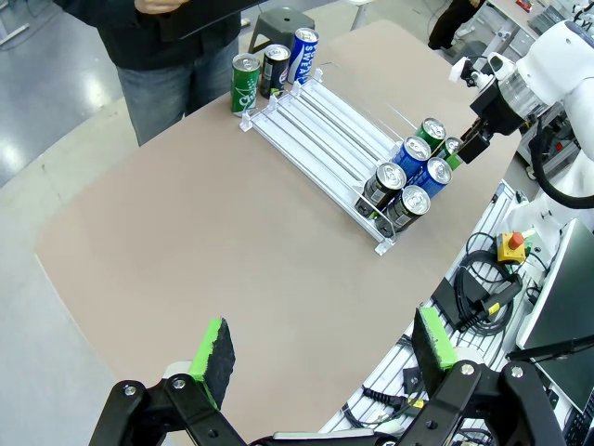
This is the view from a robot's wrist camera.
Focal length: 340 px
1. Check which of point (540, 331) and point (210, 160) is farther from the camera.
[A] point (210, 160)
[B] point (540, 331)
[B]
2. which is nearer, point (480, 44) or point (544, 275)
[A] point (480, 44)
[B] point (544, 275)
[B]
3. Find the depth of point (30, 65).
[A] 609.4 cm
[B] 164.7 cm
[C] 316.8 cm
[B]
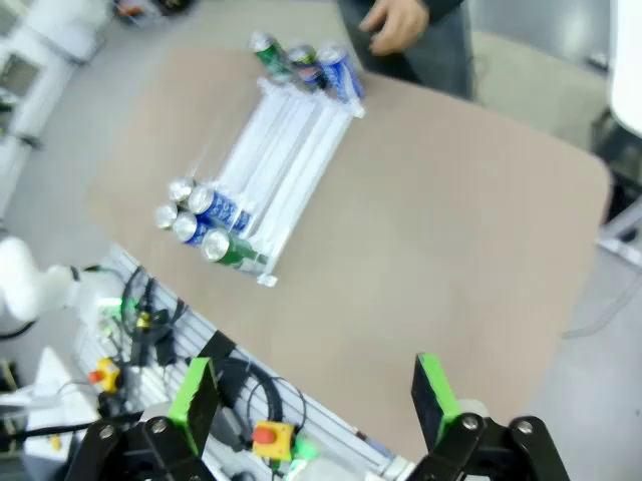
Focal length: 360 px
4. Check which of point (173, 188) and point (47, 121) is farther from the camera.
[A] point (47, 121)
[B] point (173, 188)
[A]
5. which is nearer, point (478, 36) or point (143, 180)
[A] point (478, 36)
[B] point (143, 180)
[B]
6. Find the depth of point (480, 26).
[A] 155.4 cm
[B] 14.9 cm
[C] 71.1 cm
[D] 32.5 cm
[A]
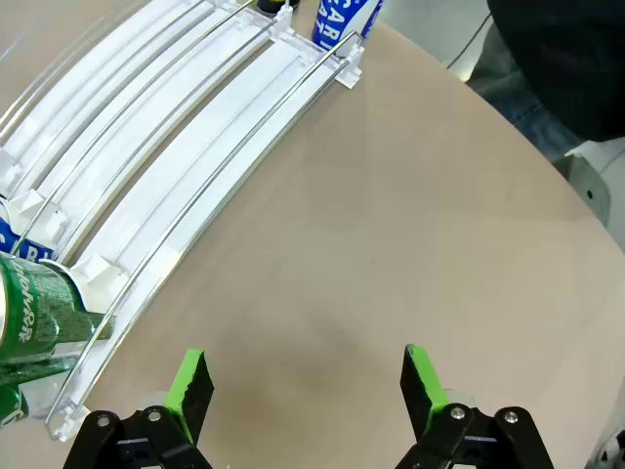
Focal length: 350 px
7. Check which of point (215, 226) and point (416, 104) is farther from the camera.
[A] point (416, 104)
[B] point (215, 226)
[A]
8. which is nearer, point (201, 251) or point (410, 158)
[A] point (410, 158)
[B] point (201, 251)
[B]
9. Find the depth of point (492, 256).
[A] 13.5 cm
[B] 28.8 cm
[B]
